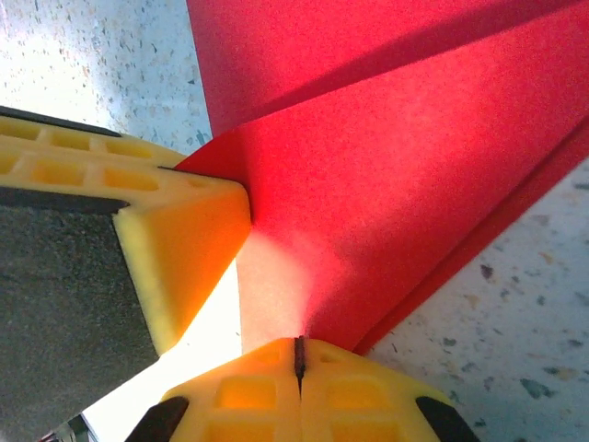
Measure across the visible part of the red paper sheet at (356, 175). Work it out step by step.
Real size ≈ 6.9 cm
Opposite edges: (213, 175), (561, 176)
Size in the image = √((561 - 213)² + (176 - 175)²) = 348 px
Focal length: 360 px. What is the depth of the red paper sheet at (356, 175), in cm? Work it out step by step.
Depth = focal length · real size / size in the image = 360 · 6.9 / 348 = 7.1 cm
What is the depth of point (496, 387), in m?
0.064
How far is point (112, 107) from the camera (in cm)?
14.0
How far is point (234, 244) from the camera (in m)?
0.088
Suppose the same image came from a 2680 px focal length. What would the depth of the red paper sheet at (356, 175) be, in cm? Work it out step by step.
Depth = focal length · real size / size in the image = 2680 · 6.9 / 348 = 53.1 cm
